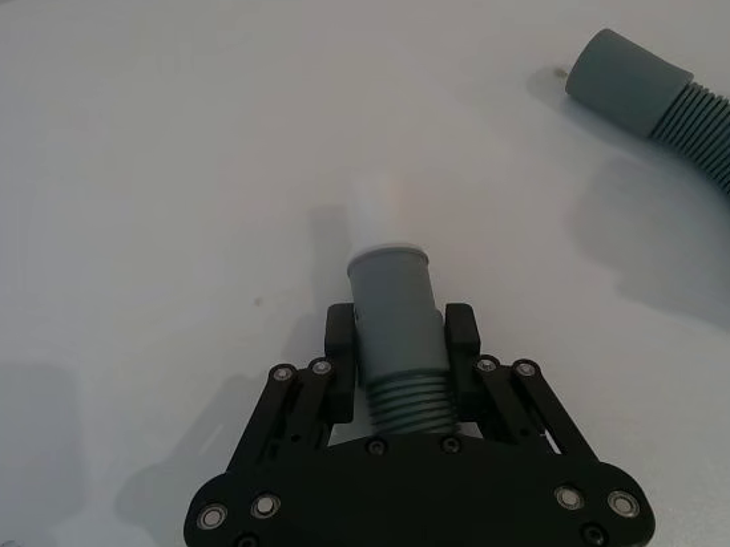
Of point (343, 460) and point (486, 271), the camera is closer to point (343, 460).
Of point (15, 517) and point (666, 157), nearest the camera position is point (15, 517).
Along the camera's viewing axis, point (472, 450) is 11 centimeters out.
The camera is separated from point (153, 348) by 17 centimeters.
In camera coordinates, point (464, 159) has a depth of 21 centimeters.
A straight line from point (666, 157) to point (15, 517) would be 27 centimeters long.
